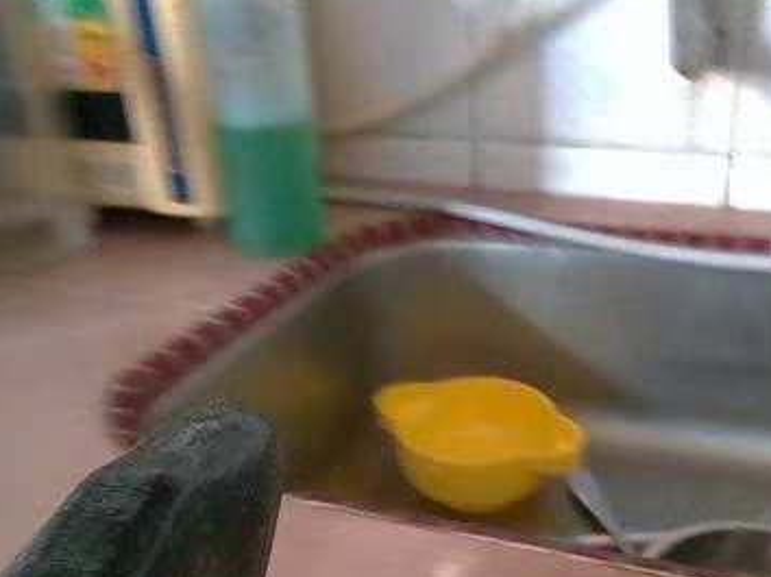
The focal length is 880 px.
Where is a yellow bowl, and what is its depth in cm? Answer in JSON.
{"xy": [478, 440], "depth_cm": 57.1}
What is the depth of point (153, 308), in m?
0.481
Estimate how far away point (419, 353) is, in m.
0.615
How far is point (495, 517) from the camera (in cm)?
55.9
